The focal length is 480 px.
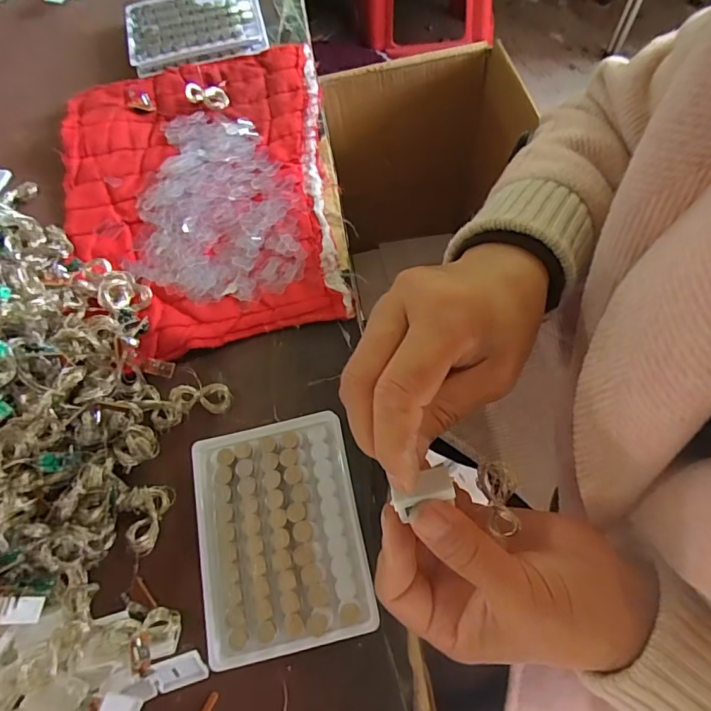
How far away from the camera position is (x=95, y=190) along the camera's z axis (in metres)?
0.43

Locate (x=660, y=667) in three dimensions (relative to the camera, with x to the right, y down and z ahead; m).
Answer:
(0.130, 0.133, 0.199)

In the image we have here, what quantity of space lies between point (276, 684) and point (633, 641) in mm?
193

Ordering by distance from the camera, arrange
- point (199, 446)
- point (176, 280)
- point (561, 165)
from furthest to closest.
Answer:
point (176, 280) > point (199, 446) > point (561, 165)

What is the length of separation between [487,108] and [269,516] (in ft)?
2.98

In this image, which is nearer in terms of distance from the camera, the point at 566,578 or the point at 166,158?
the point at 566,578

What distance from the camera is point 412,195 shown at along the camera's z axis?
1078 millimetres

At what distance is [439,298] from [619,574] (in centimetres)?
15.2

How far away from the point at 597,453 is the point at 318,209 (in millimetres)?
283

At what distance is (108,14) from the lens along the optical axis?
0.55 metres

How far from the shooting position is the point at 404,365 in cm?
18.5

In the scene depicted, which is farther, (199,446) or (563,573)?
(199,446)

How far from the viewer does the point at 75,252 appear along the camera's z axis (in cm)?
40.9

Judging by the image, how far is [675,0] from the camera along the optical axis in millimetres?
1456

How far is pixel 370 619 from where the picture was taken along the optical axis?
0.27m

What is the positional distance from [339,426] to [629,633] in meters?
0.19

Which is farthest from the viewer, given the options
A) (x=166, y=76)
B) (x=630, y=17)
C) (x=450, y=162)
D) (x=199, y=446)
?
(x=630, y=17)

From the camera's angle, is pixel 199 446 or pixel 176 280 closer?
pixel 199 446

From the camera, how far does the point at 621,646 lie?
20.1cm

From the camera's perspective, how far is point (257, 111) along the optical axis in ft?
1.47

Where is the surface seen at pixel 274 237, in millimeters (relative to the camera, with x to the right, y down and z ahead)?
(-64, -94, 393)

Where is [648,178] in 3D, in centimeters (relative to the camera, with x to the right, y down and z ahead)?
(12.8, -7.8, 20.5)

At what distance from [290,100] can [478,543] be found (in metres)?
0.41
